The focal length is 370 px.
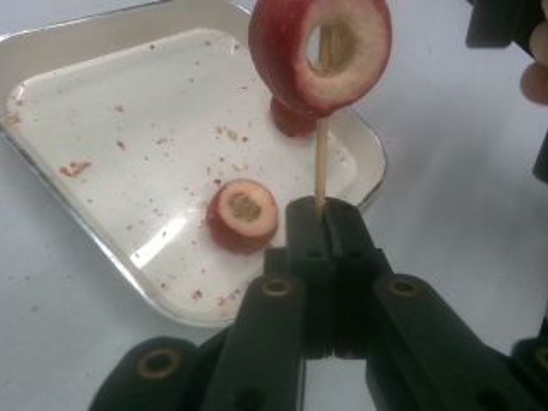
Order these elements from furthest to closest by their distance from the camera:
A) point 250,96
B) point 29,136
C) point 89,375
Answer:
1. point 250,96
2. point 29,136
3. point 89,375

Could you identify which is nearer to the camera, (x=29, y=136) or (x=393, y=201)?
(x=29, y=136)

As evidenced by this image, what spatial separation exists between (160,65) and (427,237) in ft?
0.576

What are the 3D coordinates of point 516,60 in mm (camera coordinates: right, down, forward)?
(259, -155, 388)

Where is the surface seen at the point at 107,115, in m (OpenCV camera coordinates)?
(-0.076, -0.041, 0.170)

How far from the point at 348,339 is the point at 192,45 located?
19.3 centimetres

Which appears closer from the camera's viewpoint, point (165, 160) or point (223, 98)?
point (165, 160)

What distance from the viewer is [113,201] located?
0.153 m

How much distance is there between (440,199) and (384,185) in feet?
0.142

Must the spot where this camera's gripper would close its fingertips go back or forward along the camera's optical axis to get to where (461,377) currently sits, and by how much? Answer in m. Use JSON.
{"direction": "back", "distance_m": 0.068}

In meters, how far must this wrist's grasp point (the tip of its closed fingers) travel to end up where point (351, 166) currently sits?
0.109

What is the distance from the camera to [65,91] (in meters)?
0.169

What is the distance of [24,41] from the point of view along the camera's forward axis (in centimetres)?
15.8

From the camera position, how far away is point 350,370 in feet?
0.518

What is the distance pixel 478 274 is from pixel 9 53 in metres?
0.259

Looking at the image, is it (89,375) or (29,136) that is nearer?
(89,375)

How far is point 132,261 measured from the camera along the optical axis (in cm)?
14.4

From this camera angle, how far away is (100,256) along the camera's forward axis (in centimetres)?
14.3

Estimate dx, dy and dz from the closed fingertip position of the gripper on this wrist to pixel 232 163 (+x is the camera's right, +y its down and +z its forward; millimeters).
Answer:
(-33, -28, 70)

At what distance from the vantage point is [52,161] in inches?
5.94

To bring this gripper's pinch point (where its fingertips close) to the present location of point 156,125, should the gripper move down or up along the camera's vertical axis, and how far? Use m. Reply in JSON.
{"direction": "up", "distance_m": 0.045}

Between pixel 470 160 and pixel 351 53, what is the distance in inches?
9.25

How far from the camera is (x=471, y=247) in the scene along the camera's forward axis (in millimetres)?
224

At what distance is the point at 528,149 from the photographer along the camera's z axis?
30.7 cm

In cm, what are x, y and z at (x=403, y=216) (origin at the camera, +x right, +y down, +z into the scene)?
(7.5, 0.6, 21.4)

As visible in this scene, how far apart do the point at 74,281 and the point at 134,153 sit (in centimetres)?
6.0

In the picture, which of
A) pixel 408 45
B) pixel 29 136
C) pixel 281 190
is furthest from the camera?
pixel 408 45
